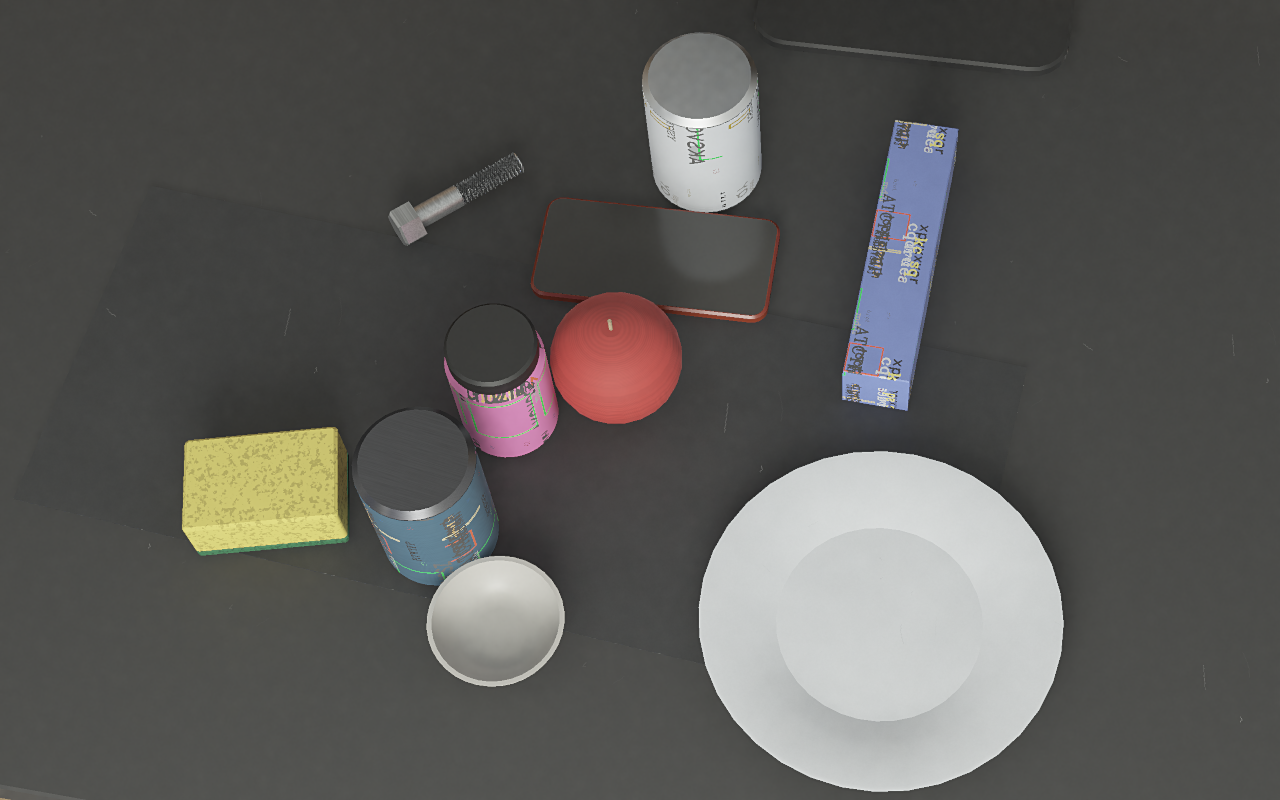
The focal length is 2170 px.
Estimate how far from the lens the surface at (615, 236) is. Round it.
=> 1.5 metres.
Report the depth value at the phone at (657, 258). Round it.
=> 1.4 metres.
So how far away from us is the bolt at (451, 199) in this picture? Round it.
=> 1.5 metres.
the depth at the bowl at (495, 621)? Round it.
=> 1.3 metres.
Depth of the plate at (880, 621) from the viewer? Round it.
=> 1.3 metres.
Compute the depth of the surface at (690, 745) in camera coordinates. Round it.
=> 1.3 metres.
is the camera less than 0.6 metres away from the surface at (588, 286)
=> No.
